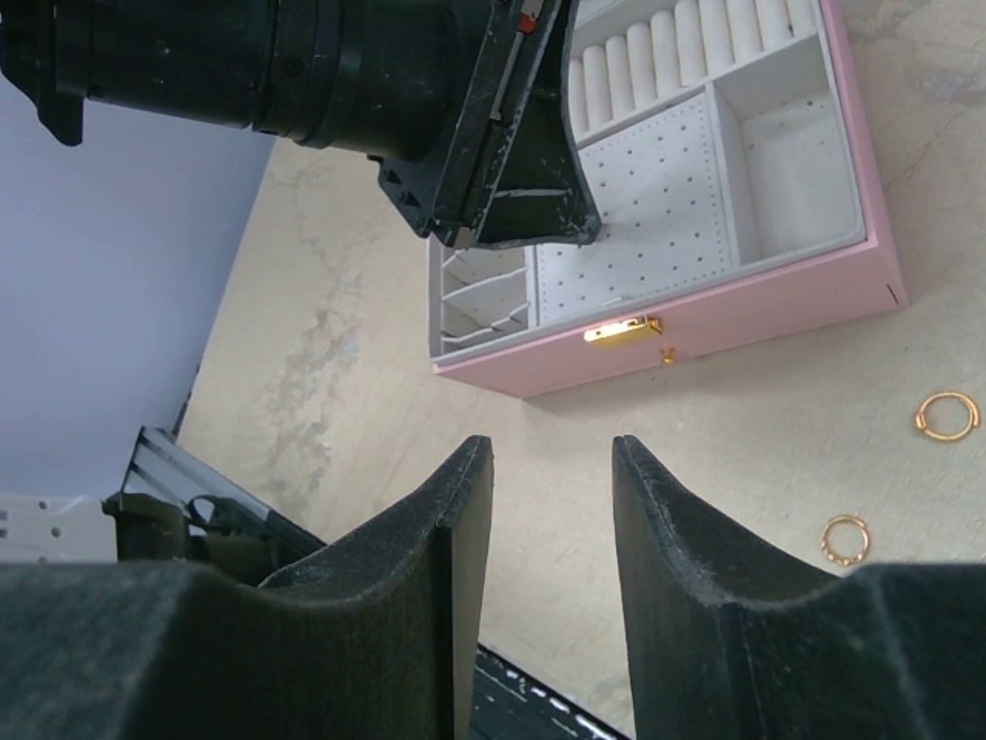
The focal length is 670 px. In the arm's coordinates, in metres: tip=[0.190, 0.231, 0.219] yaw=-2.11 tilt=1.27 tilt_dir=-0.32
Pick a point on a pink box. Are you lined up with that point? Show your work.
Pink box: at (743, 253)
Going straight down, the gripper lands at: (812, 524)
Gap right in the image ≈ 0.004 m
Gap up in the image ≈ 0.107 m
Image right, in the arm's axes = (cos(yaw), sin(yaw)) = (cos(-2.11), sin(-2.11)) = (-0.513, -0.858)
Image up, in the arm's axes = (-sin(yaw), cos(yaw)) = (0.858, -0.513)
Move = gap right × image right + gap up × image up = 0.004 × (-0.513, -0.858) + 0.107 × (0.858, -0.513) = (0.090, -0.058) m
Target = tip + move = (0.190, 0.231) + (0.090, -0.058) = (0.280, 0.173) m
Distance to move = √(0.090² + (-0.058)²) = 0.107 m
Lined up (within 0.02 m)? 0.107 ≥ 0.02, so no
